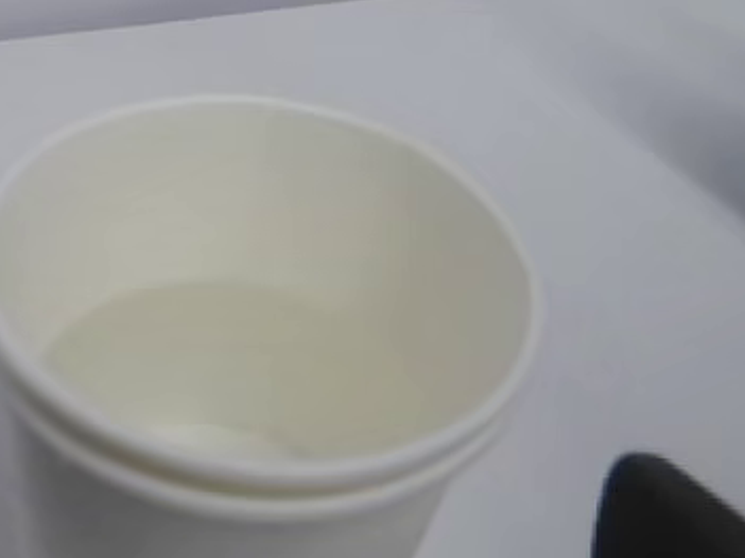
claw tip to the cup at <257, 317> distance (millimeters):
57
